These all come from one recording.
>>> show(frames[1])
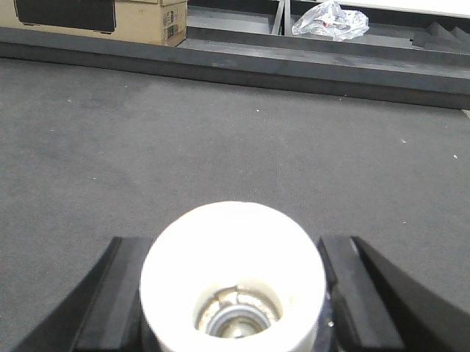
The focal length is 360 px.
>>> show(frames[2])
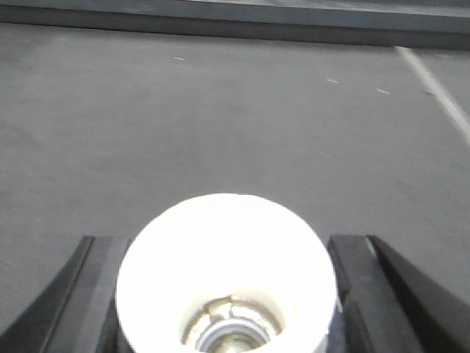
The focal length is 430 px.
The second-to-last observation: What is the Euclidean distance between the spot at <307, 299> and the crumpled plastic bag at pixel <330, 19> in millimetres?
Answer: 1552
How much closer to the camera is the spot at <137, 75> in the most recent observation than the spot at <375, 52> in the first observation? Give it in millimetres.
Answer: 234
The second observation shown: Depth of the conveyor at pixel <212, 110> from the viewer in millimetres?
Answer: 751
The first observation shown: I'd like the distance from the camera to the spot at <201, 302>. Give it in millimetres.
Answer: 101
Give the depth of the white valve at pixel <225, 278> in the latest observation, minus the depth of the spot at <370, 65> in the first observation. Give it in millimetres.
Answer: -877
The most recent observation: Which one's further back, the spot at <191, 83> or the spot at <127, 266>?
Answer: spot at <191, 83>
